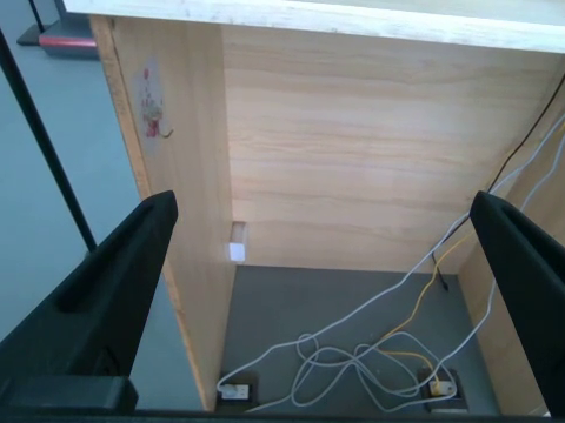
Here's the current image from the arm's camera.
Can you measure the spot at pixel (279, 270) to the spot at pixel (543, 94)? Answer in m. Tell me briefly. -> 0.822 metres or so.
Where along the depth axis is the spot at pixel (353, 150), counting from the camera? Answer in m. Tell me briefly. -> Somewhere near 0.965 metres.
between the spot at pixel (543, 94) and the spot at pixel (190, 60) which is further from camera
Answer in a sentence. -> The more distant is the spot at pixel (543, 94).
Tell me the distance from the viewpoint to the spot at pixel (22, 267). Answer in m. Tell me briefly. -> 1.264 metres, roughly.
